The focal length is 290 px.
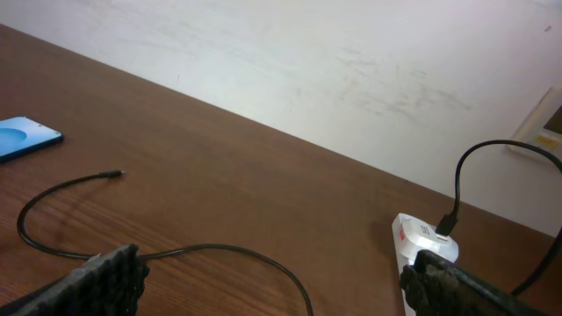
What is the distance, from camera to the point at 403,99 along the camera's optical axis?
55.2 centimetres

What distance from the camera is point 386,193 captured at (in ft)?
1.774

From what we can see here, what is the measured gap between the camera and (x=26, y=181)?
0.308 meters

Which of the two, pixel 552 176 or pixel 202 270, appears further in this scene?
pixel 552 176

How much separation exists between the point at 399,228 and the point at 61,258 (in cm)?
38.5

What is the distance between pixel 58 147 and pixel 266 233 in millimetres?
296

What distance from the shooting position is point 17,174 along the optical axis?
31.3cm

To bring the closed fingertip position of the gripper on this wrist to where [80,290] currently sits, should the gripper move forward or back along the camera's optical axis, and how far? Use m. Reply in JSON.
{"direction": "back", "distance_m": 0.029}

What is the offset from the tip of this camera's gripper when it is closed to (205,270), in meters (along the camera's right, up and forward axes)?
(-0.072, -0.078, 0.186)

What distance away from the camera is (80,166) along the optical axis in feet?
1.158

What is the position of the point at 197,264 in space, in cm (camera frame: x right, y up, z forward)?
(-8.1, -10.8, 28.4)

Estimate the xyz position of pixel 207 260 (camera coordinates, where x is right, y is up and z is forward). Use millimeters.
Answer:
(-73, -106, 293)

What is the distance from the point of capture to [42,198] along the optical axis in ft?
0.970

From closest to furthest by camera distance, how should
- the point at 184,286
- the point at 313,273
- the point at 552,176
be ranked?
1. the point at 184,286
2. the point at 313,273
3. the point at 552,176

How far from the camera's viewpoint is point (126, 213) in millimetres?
313

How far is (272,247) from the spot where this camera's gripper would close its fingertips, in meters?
0.251

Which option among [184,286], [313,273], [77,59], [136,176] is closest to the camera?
[184,286]

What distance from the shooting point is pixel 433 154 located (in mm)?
583

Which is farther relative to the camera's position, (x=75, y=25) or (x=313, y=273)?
(x=75, y=25)

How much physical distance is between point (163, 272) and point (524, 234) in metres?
0.675

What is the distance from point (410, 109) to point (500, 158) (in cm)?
20.5

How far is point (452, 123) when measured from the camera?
0.549 m

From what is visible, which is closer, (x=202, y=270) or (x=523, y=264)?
(x=202, y=270)

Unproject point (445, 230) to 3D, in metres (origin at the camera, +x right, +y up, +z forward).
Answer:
(0.211, -0.093, 0.357)

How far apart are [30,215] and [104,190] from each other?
70 millimetres

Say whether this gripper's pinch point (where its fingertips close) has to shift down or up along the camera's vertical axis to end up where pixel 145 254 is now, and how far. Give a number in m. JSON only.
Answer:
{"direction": "down", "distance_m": 0.060}

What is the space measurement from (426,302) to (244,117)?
58.6 cm
